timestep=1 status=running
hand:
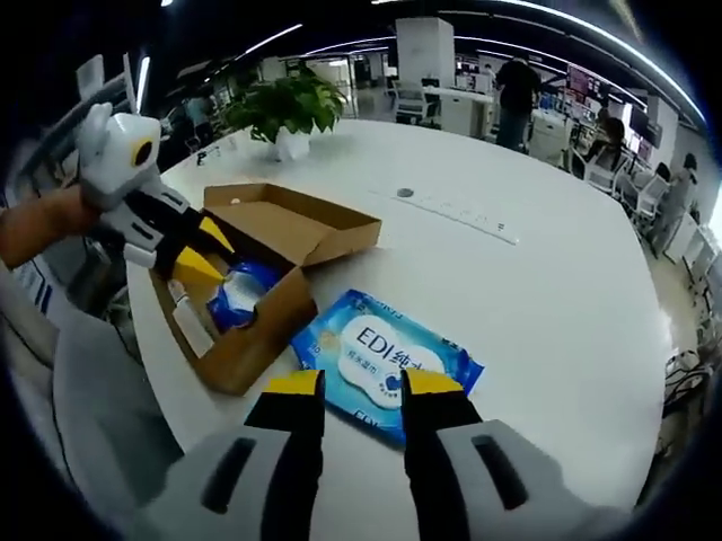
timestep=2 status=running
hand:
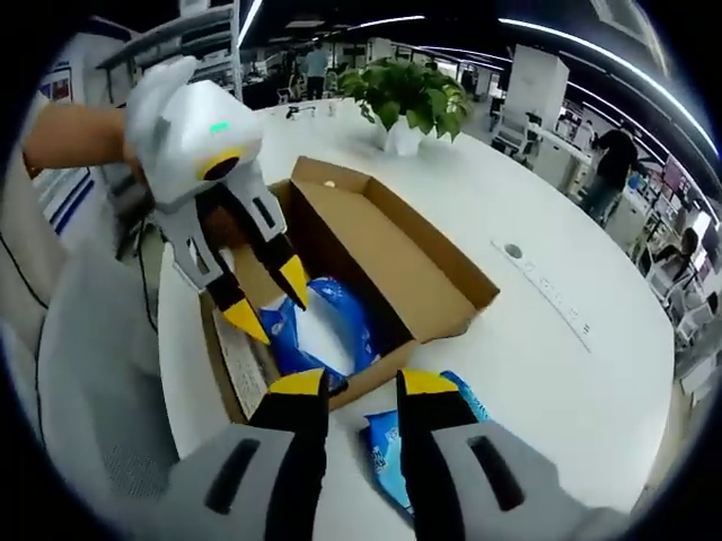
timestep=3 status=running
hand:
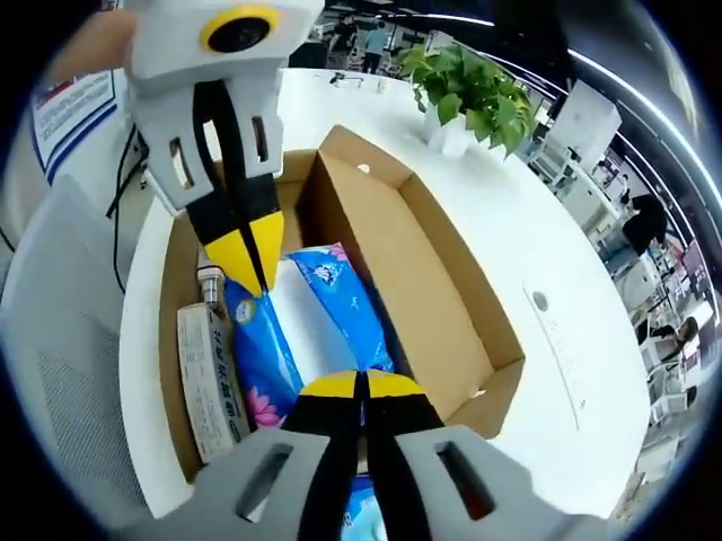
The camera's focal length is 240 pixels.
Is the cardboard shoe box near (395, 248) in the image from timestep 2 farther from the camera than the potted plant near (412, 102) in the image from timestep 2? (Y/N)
N.
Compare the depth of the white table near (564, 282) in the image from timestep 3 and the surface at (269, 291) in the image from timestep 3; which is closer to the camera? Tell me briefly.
The surface at (269, 291) in the image from timestep 3 is in front.
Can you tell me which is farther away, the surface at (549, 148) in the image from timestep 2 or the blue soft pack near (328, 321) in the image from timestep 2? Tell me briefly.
The surface at (549, 148) in the image from timestep 2, it's more distant.
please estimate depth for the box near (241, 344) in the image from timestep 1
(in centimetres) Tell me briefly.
I'd say 20.3 centimeters.
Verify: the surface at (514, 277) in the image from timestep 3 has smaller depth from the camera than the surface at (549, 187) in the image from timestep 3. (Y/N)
Y.
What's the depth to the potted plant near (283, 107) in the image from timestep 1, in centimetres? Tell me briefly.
It's 54.5 centimeters away.
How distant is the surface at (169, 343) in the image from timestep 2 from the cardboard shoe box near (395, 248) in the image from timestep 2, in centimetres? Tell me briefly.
Close to 33.7 centimeters.
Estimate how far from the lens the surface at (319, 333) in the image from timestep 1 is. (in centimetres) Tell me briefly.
The surface at (319, 333) in the image from timestep 1 sits about 23.6 centimeters away.
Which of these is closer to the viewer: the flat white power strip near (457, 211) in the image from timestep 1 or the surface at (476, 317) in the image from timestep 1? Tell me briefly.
The surface at (476, 317) in the image from timestep 1 is closer to the camera.
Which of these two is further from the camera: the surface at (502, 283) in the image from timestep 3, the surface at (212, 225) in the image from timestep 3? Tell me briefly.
The surface at (502, 283) in the image from timestep 3 is the more distant one.
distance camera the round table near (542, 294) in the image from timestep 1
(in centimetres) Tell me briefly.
It's 27.9 centimeters away.
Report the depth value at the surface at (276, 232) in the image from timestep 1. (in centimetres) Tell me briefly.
About 32.1 centimeters.
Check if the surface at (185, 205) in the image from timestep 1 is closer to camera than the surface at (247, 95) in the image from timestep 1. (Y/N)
Y.
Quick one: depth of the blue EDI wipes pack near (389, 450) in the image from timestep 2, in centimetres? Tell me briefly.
I'd say 15.4 centimeters.
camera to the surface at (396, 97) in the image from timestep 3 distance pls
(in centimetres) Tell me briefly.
Looks like 86.4 centimeters.
